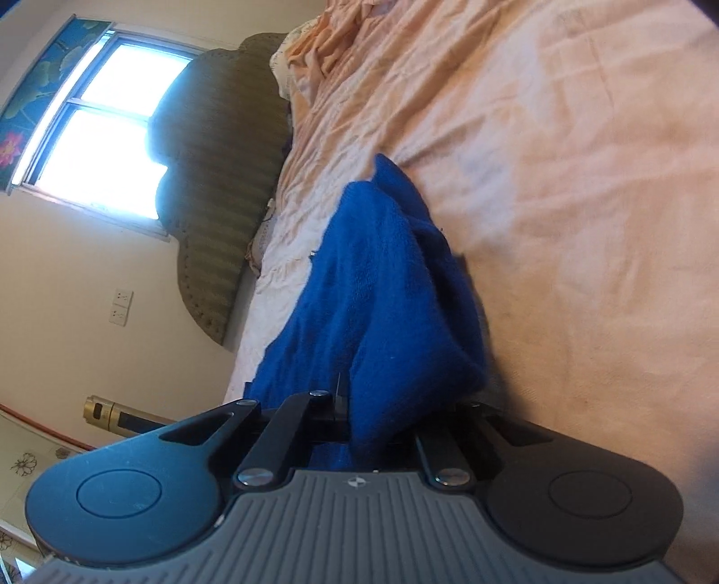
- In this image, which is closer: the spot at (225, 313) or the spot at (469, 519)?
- the spot at (469, 519)
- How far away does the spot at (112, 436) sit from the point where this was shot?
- 122.7 centimetres
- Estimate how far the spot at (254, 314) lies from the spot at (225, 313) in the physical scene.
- 90.4 centimetres
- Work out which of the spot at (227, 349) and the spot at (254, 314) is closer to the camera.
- the spot at (254, 314)
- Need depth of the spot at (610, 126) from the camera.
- 8.5 centimetres
